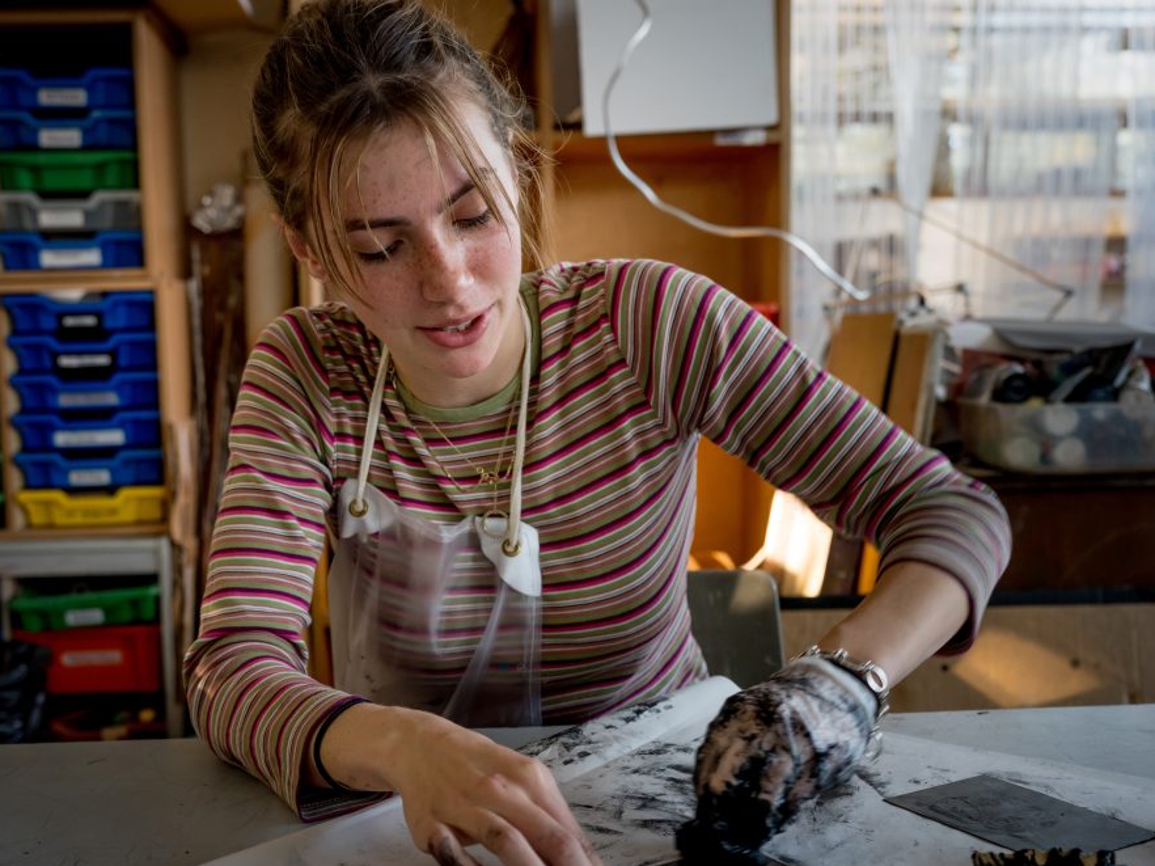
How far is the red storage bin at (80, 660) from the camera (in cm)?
270.5
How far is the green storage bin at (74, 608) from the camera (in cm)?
268.0
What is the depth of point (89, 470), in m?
2.686
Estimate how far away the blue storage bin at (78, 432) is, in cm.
268.2
